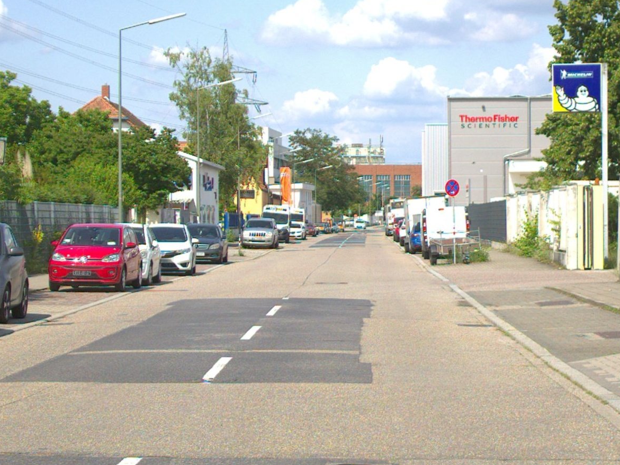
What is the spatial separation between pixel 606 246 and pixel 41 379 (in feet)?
125

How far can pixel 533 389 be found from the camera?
15.9 meters

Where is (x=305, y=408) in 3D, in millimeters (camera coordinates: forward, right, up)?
(14190, -32, -1368)

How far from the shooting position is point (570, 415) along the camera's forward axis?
1381cm

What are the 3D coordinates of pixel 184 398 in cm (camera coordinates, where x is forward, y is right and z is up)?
(1505, -104, -136)

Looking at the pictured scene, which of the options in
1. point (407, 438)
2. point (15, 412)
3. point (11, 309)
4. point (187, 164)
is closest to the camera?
point (407, 438)

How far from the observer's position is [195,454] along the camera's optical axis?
11759 mm

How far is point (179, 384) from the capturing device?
1622 cm

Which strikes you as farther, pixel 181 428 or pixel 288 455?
pixel 181 428

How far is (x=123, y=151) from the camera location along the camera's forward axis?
79.4m

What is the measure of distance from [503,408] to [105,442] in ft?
12.0

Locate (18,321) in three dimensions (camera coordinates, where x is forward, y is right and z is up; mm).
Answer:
(26802, -4307, -1298)

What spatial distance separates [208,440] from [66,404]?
2.72 meters

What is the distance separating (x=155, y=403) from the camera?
47.7ft

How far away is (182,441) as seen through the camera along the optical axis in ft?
40.3

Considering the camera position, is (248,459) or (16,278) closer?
(248,459)

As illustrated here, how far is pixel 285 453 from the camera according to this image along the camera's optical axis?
38.4ft

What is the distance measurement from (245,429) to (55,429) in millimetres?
1357

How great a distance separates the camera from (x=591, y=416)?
1374cm

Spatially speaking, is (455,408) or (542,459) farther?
(455,408)

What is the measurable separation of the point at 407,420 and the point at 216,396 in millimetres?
2270

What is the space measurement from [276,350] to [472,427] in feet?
24.3

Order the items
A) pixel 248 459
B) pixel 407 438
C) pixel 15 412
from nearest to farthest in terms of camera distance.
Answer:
pixel 248 459 < pixel 407 438 < pixel 15 412
